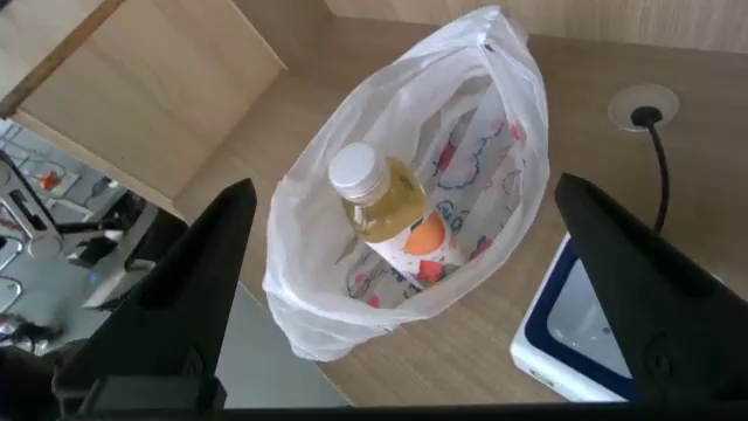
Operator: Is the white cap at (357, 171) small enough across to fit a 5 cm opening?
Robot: Yep.
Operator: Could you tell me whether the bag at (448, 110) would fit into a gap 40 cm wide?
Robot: Yep.
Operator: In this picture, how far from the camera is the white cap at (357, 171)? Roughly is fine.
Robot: Depth: 25 cm.
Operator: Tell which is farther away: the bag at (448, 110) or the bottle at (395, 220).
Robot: Probably the bag.
